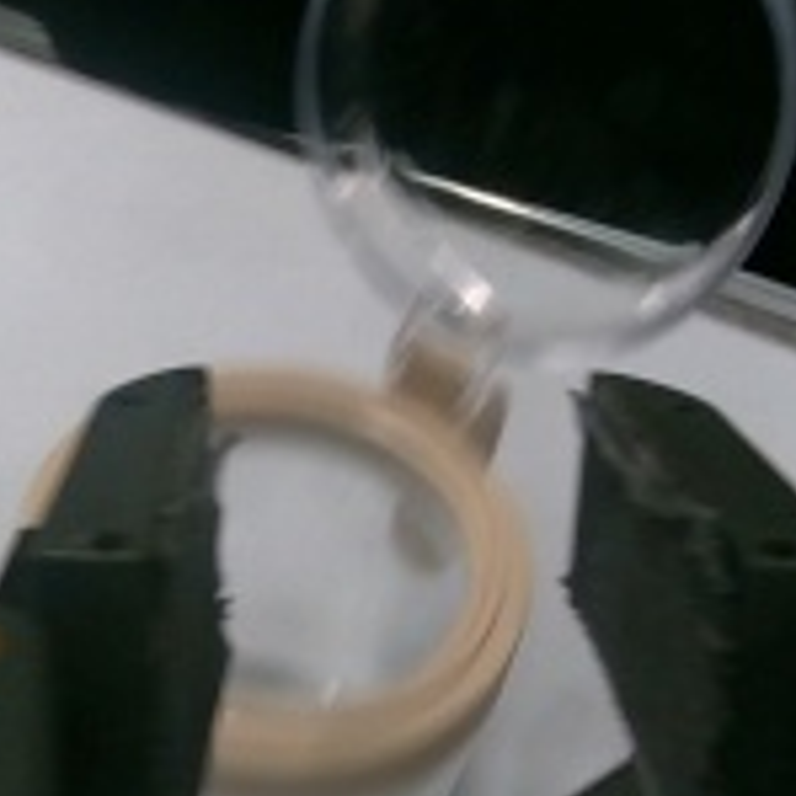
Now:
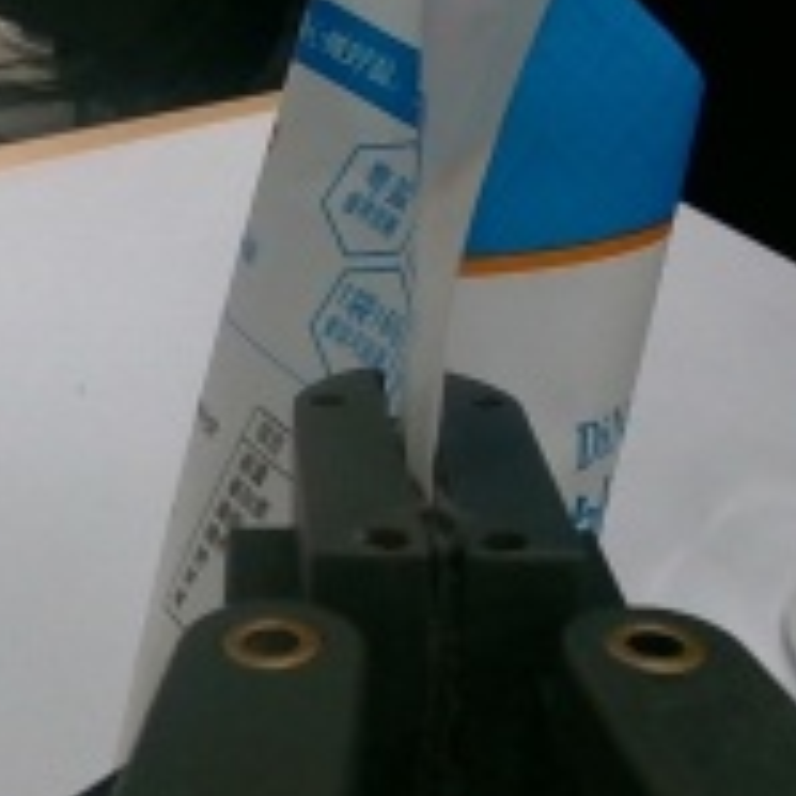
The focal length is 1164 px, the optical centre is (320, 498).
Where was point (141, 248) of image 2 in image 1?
out of view
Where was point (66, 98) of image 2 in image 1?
out of view
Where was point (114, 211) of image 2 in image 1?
out of view
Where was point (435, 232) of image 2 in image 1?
out of view
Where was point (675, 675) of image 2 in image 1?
on the gripper
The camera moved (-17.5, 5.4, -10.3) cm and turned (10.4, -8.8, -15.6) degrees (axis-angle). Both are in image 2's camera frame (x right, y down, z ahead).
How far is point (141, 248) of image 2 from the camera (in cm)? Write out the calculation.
Match in image 1: out of view, so can't triangulate
Estimated depth ≈ 43.2 cm
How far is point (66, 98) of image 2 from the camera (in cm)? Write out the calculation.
Match in image 1: out of view, so can't triangulate
Estimated depth ≈ 205.4 cm
